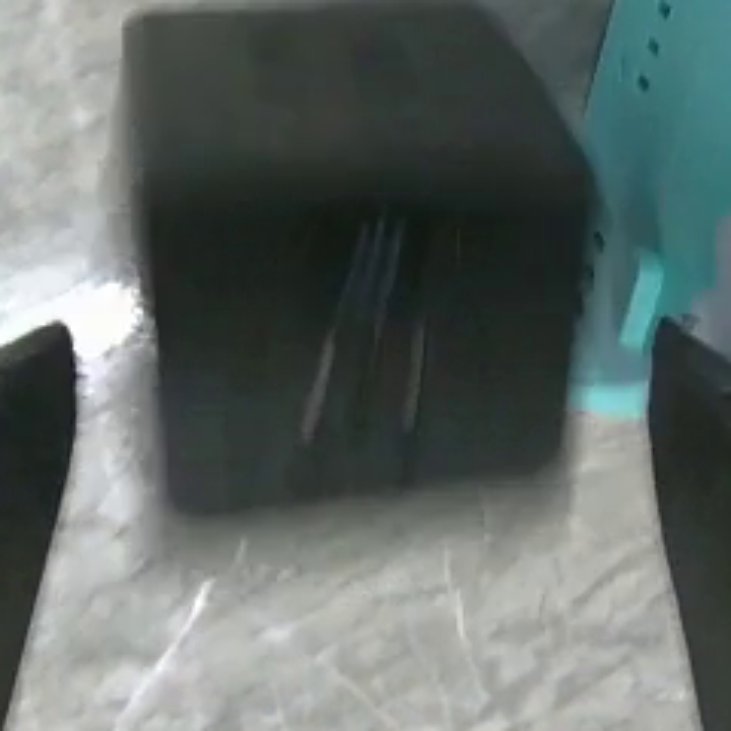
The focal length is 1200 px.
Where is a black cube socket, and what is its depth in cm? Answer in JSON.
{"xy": [357, 172], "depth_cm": 14.6}
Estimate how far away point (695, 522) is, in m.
0.124
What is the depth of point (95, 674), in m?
0.291
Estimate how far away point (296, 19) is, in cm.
18.4
